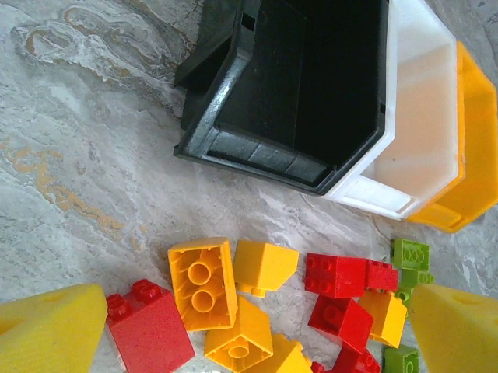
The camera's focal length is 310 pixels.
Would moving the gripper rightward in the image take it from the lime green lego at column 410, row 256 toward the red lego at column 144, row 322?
no
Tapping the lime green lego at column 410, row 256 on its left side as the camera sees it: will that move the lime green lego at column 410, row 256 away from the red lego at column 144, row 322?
yes
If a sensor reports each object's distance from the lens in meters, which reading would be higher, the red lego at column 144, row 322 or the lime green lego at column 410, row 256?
the lime green lego
